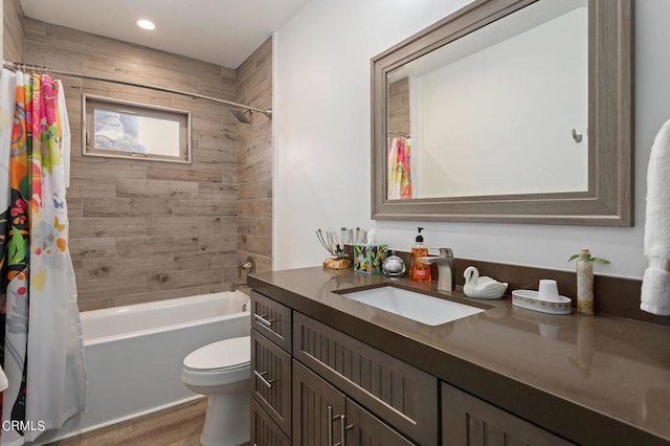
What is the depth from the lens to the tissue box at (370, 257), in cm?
161.6
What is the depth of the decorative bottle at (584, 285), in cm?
96.0
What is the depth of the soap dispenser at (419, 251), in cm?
143.6
